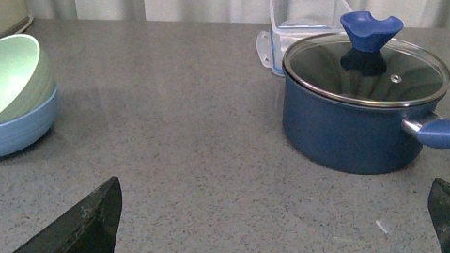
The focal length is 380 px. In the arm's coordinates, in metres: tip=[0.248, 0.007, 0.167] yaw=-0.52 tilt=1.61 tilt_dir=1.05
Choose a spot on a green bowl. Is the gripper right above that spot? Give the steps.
Green bowl: at (6, 79)
Where the gripper would land: below the picture
Gap right in the picture: about -0.286 m
Gap up in the picture: about 0.324 m
Picture right, in the arm's axes = (cos(yaw), sin(yaw)) = (cos(-0.52), sin(-0.52)) = (0.868, -0.497)
Picture up, in the arm's axes = (-sin(yaw), cos(yaw)) = (0.497, 0.868)
Move = gap right * picture right + gap up * picture up = -0.286 * (0.868, -0.497) + 0.324 * (0.497, 0.868) = (-0.087, 0.423) m
Target = tip + move = (0.248, 0.007) + (-0.087, 0.423) = (0.161, 0.430) m
Distance to move = sqrt((-0.087)^2 + 0.423^2) = 0.432 m
Lined up (within 0.02 m)? 0.432 >= 0.02, so no
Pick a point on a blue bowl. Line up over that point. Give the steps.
Blue bowl: at (6, 138)
Where the gripper would land: below the picture
Gap right in the picture: about -0.242 m
Gap up in the picture: about 0.232 m
Picture right, in the arm's axes = (cos(yaw), sin(yaw)) = (cos(-0.52), sin(-0.52)) = (0.868, -0.497)
Picture up, in the arm's axes = (-sin(yaw), cos(yaw)) = (0.497, 0.868)
Move = gap right * picture right + gap up * picture up = -0.242 * (0.868, -0.497) + 0.232 * (0.497, 0.868) = (-0.095, 0.322) m
Target = tip + move = (0.248, 0.007) + (-0.095, 0.322) = (0.153, 0.329) m
Distance to move = sqrt((-0.095)^2 + 0.322^2) = 0.336 m
Lined up to begin with (within 0.02 m)? 0.336 >= 0.02, so no
